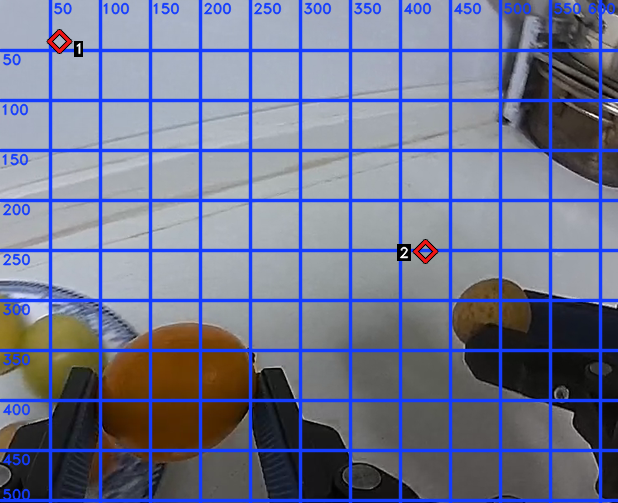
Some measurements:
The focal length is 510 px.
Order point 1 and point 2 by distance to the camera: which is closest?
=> point 1
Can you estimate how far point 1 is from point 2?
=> 315 mm
